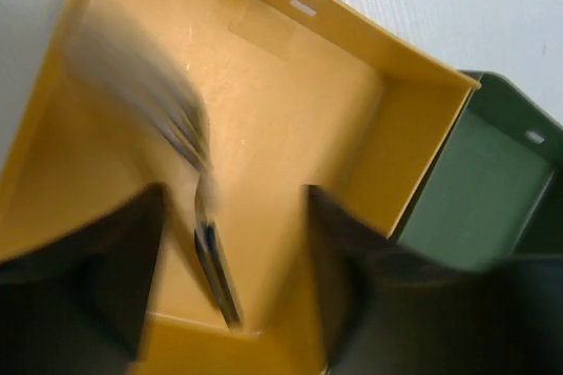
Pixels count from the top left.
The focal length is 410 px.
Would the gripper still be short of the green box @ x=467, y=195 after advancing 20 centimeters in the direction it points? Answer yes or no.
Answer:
No
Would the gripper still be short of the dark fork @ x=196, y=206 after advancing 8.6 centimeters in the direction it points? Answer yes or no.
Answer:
No
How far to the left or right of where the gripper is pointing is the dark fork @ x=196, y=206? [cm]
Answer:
left by 2.5
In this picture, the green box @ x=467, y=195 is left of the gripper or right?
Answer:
right
